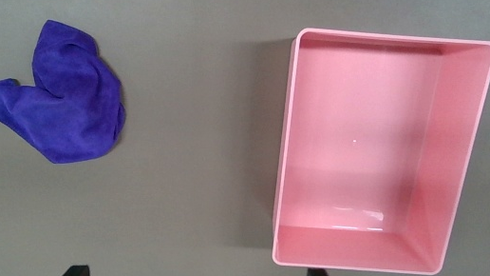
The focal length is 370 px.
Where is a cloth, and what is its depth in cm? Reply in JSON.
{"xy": [70, 115], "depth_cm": 53.1}
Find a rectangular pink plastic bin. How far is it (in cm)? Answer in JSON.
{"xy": [383, 108], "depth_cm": 55.5}
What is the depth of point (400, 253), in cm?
55.4
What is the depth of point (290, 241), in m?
0.57
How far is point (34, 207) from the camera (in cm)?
61.6
